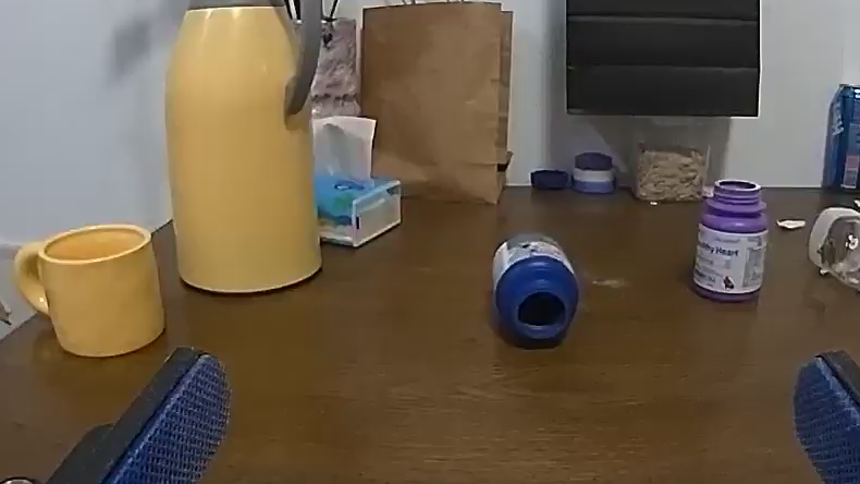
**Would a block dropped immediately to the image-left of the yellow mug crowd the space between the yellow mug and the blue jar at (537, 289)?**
no

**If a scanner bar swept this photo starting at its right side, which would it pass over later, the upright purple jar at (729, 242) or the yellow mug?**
the yellow mug

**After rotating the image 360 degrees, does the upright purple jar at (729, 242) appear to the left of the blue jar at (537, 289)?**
no

